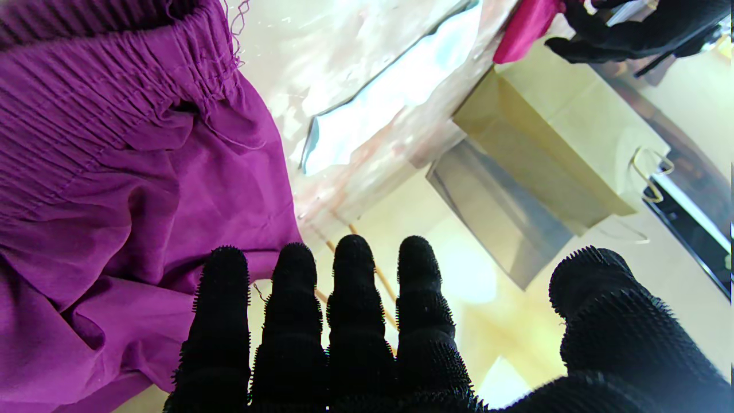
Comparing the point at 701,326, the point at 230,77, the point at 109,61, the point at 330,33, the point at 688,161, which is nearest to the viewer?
the point at 109,61

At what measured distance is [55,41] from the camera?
0.068 m

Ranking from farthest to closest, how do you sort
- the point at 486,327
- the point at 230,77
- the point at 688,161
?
the point at 688,161, the point at 486,327, the point at 230,77

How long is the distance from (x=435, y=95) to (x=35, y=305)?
35.6 cm

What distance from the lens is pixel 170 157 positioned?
0.137 m

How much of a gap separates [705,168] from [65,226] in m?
2.103

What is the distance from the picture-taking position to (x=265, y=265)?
0.367 m

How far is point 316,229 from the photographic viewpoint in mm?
472

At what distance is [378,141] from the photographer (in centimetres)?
34.6

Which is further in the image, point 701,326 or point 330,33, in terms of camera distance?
point 701,326

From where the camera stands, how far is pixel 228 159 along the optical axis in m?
0.160

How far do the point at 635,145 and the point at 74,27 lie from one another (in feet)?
2.012

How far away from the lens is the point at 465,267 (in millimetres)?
748

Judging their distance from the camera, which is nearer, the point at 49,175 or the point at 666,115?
the point at 49,175

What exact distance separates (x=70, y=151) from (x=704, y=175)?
6.760ft

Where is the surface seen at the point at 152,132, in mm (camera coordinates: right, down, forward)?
(-76, -28, 113)

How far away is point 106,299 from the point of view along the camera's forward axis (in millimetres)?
160

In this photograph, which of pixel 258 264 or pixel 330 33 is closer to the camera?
pixel 330 33

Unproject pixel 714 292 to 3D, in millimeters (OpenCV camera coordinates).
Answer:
(1073, 249, 931)

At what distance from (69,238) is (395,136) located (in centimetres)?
31.5

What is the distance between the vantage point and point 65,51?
7.0cm

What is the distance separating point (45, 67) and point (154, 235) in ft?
0.309

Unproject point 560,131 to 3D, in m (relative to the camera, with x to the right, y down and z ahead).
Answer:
(0.270, -0.108, 0.425)
